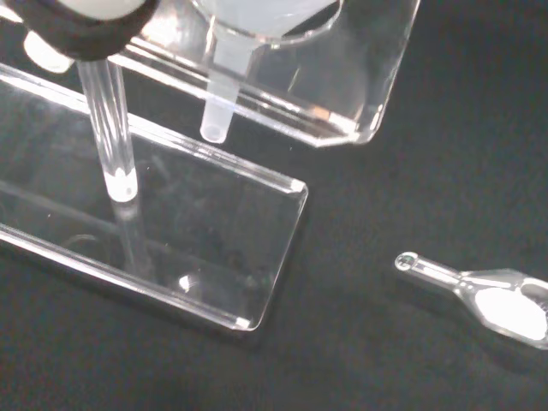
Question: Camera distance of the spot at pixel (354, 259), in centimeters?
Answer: 31cm or so.

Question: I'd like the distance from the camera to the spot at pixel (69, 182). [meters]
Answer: 0.30m.

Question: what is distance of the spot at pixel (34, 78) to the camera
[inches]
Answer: 13in.

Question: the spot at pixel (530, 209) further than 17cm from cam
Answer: yes

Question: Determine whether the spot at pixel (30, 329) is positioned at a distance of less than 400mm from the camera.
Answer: yes

